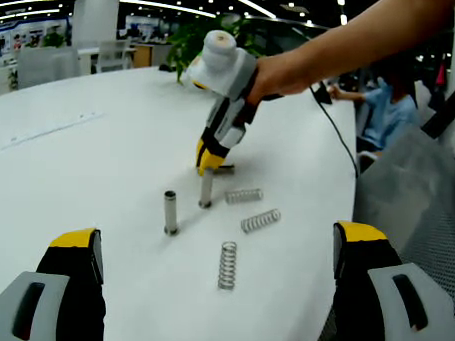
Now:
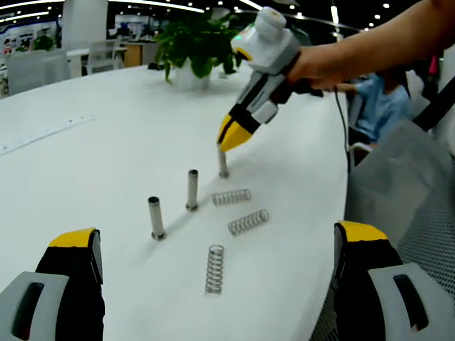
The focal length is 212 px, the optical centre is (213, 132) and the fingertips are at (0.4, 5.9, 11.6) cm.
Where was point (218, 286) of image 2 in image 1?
[231, 282]
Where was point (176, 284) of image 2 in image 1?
[188, 280]
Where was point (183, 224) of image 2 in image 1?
[196, 221]
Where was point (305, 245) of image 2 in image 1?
[315, 246]
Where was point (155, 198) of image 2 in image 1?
[171, 192]
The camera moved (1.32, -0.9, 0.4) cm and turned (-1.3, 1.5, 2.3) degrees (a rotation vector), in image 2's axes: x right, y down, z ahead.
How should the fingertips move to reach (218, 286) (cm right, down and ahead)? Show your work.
Match in image 1: (231, 282)
Lens distortion: too large to triangulate
Estimated depth ≈ 16.8 cm
Right of the camera ≈ 0.5 cm
Down from the camera ≈ 15.1 cm
From the fingertips = (right, down, depth) − fingertips = (0.5, 15.1, 16.8) − (0.4, 5.9, 11.6) = (0.1, 9.2, 5.2) cm
Between the fingers? no
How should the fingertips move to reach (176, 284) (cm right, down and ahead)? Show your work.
Match in image 1: (188, 280)
Lens distortion: too large to triangulate
Estimated depth ≈ 16.6 cm
Right of the camera ≈ -3.7 cm
Down from the camera ≈ 14.9 cm
From the fingertips = (right, down, depth) − fingertips = (-3.7, 14.9, 16.6) − (0.4, 5.9, 11.6) = (-4.1, 9.0, 5.0) cm
Between the fingers? no
